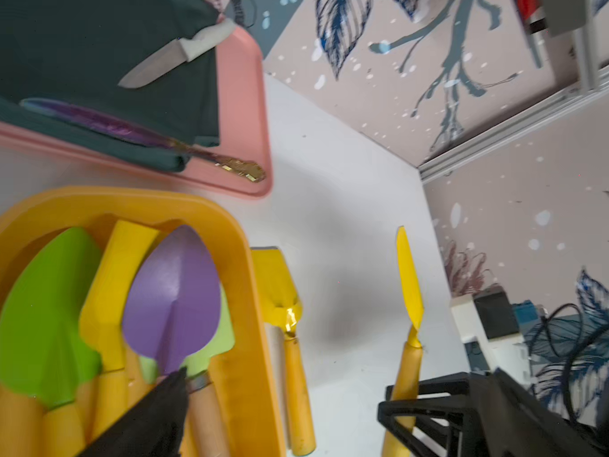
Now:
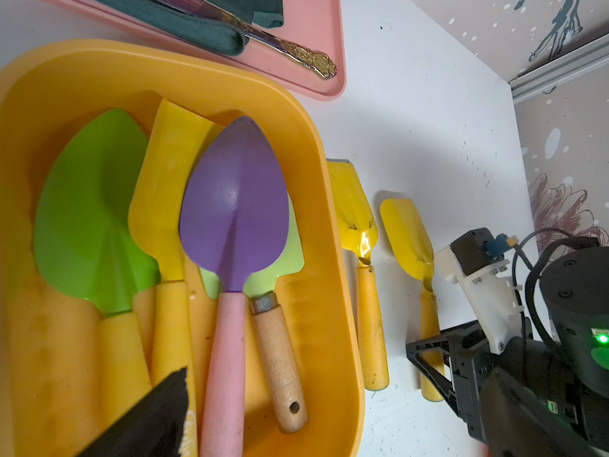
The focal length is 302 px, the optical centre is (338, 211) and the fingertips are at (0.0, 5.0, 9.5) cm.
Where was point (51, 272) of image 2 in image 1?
[5, 373]
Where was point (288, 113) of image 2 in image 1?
[220, 220]
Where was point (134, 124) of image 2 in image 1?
[89, 238]
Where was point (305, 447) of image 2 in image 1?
out of view
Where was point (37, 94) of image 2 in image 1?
[19, 229]
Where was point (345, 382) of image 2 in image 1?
[270, 449]
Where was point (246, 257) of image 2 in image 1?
[182, 342]
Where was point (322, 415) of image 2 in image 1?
out of view
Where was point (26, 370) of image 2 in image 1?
out of view
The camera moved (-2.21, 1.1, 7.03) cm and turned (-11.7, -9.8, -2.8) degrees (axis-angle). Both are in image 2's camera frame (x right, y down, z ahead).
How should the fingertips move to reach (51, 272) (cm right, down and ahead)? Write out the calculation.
Same point in image 1: (5, 373)
Lens distortion: small
Without the rotation = (5, 373) rotated by (11.7, 9.8, 2.8) degrees = (115, 272)
Shift in x = 115 - 51 = 64 px
Pixels from centre = 115 - 338 = -223 px
Depth = (focal length * move right - pixels from centre * move ahead) / shift = (302 * (-2.21) - (-223) * 7.03) / 64 = (-667.42 - (-1567.69)) / 64 = 900.27 / 64 = 14.1 cm
Right of the camera = (x - centre x) * depth / focal length = (51 - 338) * 14.1 / 302 = -13.4 cm
Down from the camera = (y - centre y) * depth / focal length = (272 - 211) * 14.1 / 302 = 2.8 cm
From the fingertips = (right, down, depth) - fingertips = (-13.4, 2.8, 14.1) - (0.0, 5.0, 9.5) = (-13.4, -2.2, 4.6) cm
Between the fingers? no
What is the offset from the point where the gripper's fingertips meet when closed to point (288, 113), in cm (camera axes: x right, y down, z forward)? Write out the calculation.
Same point in image 1: (220, 220)
Lens distortion: small, but non-square pixels can throw off triangulation
Depth by eye ~ 21.2 cm
Right of the camera ~ -3.5 cm
Down from the camera ~ -6.4 cm
From the fingertips = (right, down, depth) - fingertips = (-3.5, -6.4, 21.2) - (0.0, 5.0, 9.5) = (-3.5, -11.4, 11.7) cm
Between the fingers? no
